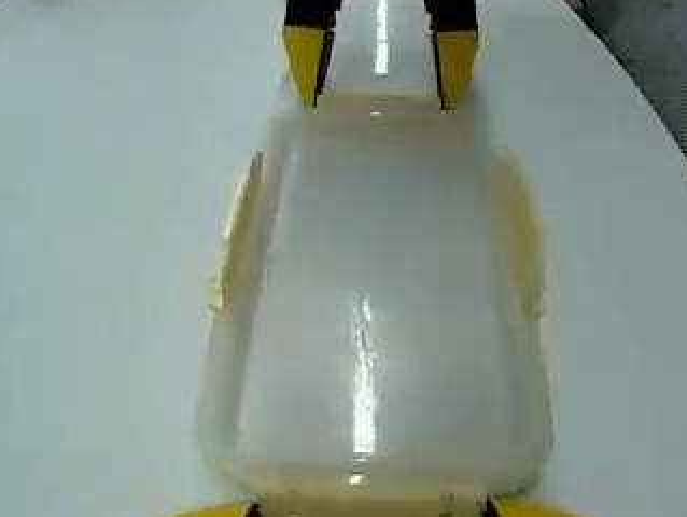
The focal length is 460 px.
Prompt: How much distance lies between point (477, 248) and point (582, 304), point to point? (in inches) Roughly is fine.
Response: 2

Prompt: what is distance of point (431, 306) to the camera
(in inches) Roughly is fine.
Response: 6

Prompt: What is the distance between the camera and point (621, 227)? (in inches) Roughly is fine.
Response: 7

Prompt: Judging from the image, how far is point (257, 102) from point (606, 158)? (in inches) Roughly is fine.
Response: 8

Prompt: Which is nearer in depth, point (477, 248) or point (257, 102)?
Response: point (477, 248)

